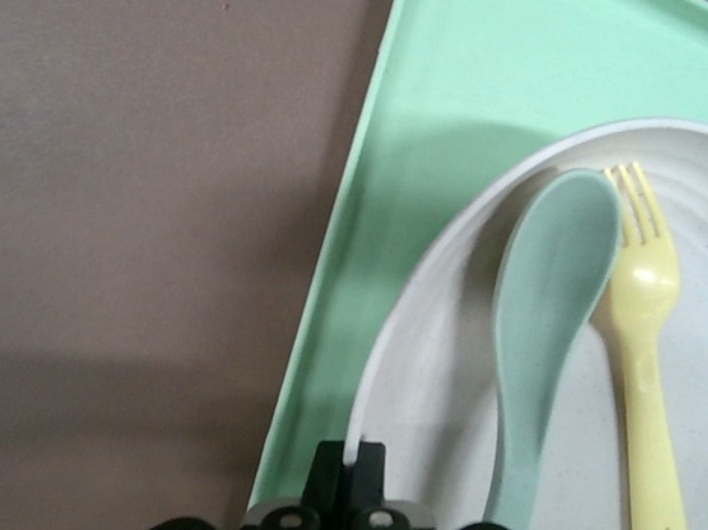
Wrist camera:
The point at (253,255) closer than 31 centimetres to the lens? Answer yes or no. Yes
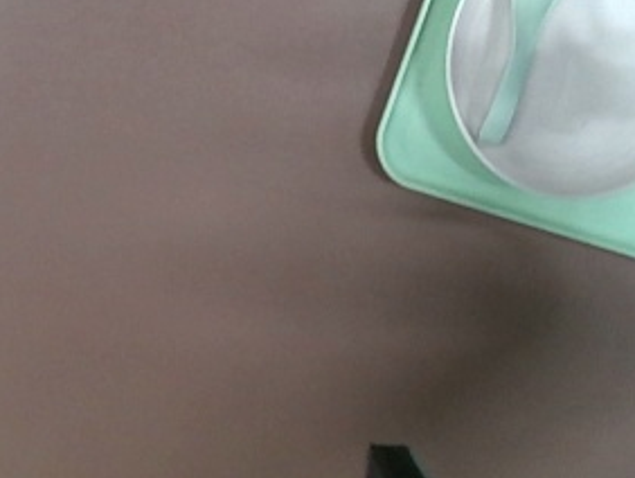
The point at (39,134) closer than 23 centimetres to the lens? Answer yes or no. No
